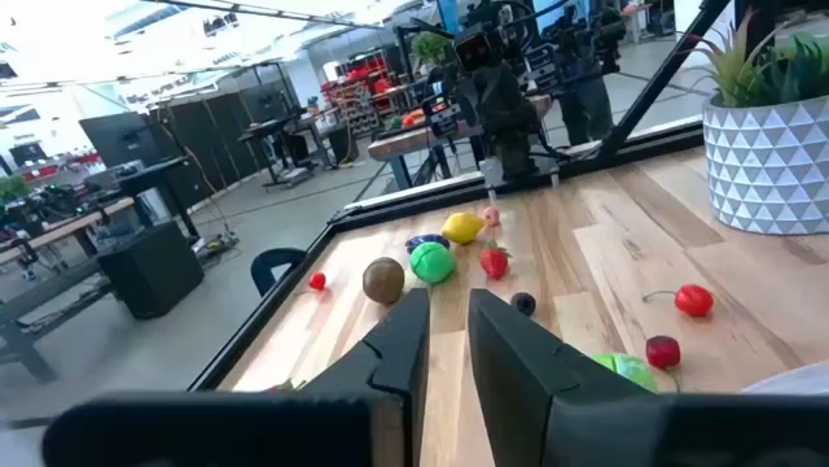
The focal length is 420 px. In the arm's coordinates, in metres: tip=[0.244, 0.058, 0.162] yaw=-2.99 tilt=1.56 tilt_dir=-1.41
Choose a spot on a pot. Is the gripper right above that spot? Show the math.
Pot: pixel (767, 164)
Going straight down, the gripper lands: below the picture
Error right in the picture ≈ 0.281 m
Error up in the picture ≈ 0.276 m
Picture right, in the arm's axes = (cos(yaw), sin(yaw)) = (cos(-2.99), sin(-2.99)) = (-0.989, -0.151)
Picture up, in the arm's axes = (-sin(yaw), cos(yaw)) = (0.151, -0.989)
Move = error right × picture right + error up × picture up = 0.281 × (-0.989, -0.151) + 0.276 × (0.151, -0.989) = (-0.236, -0.315) m
New position = tip + move = (0.244, 0.058) + (-0.236, -0.315) = (0.008, -0.257) m
Distance to move = √((-0.236)² + (-0.315)²) = 0.394 m
Lined up (within 0.02 m)? 0.394 ≥ 0.02, so no
